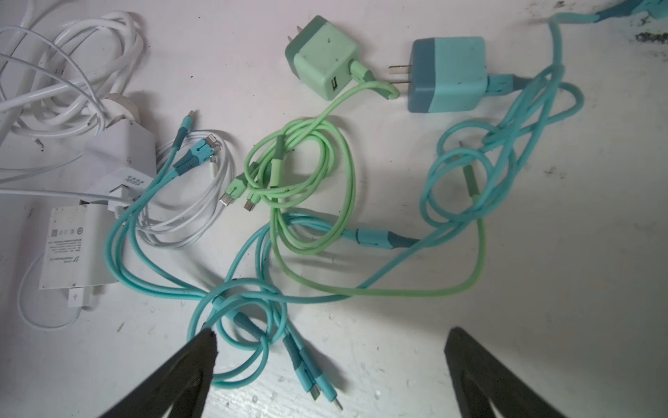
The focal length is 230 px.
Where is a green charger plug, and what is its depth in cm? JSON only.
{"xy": [325, 57], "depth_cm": 17.3}
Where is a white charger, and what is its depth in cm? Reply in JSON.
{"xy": [79, 246], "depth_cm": 19.4}
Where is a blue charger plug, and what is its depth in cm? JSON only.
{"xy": [448, 72], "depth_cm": 15.1}
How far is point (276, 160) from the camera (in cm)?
17.0
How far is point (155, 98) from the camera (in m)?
0.231
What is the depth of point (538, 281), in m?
0.141
